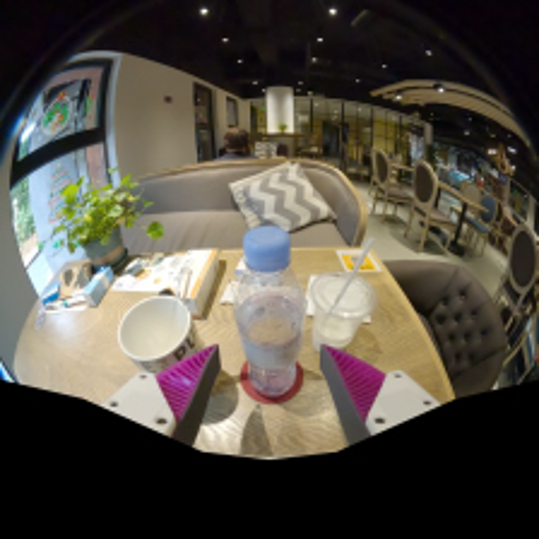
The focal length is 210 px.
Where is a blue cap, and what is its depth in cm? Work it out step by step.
Pixel: (265, 249)
Edge pixels: (244, 249), (289, 249)
Span in the image = 289 − 244 = 45 px
True span ≈ 3.0 cm
Distance = focal length × true span ÷ span in the image = 210 × 3.0 ÷ 45 = 14.0 cm
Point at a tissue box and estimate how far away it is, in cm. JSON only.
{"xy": [102, 282], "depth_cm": 40.3}
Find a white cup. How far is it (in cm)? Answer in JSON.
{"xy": [155, 333], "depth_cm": 22.2}
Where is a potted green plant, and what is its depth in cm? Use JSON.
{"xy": [99, 239], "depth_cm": 41.2}
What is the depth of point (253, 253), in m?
0.136
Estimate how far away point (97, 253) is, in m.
0.426
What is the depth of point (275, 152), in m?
3.254
